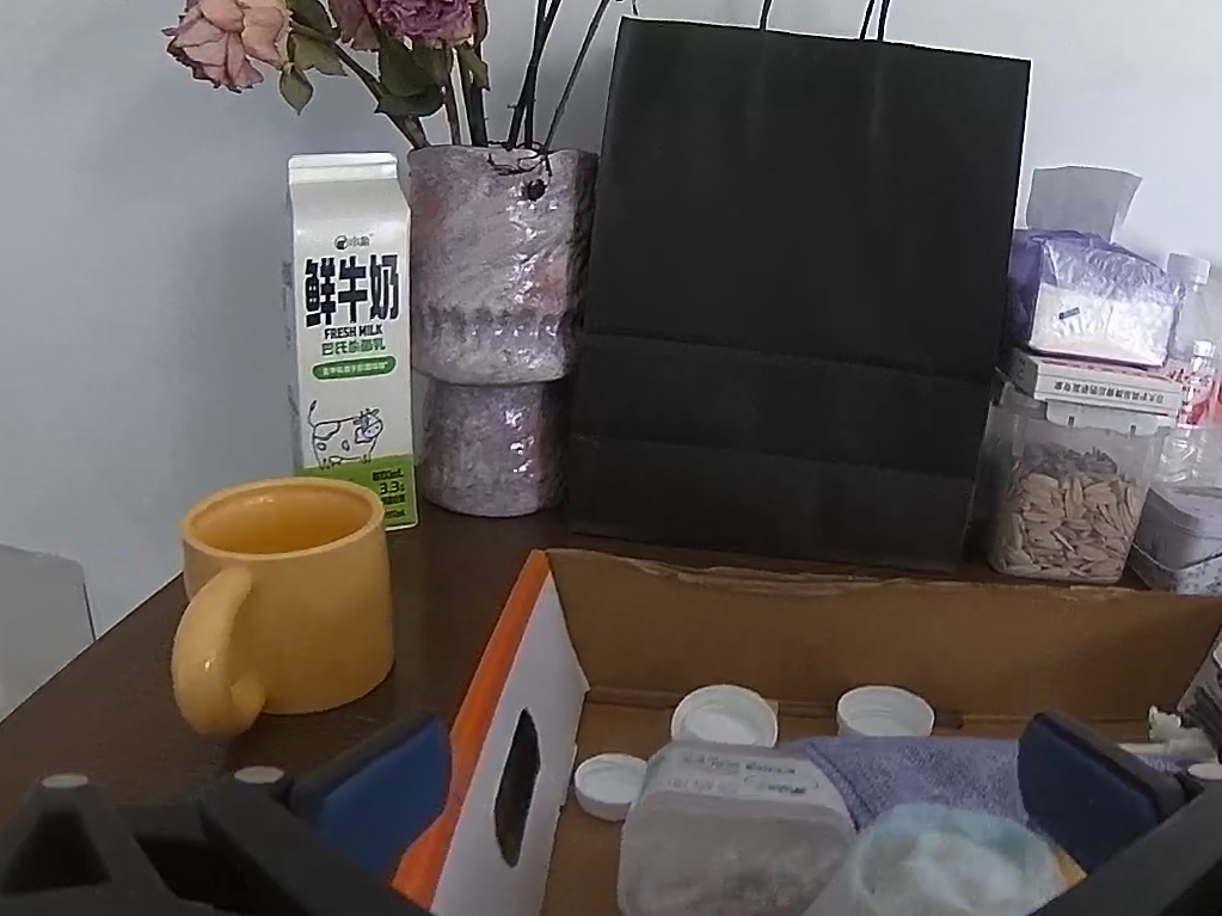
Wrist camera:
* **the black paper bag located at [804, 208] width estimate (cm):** 25
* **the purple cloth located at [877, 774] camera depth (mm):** 256
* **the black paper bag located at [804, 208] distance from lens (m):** 0.51
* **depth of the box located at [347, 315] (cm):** 47
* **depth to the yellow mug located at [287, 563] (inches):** 12
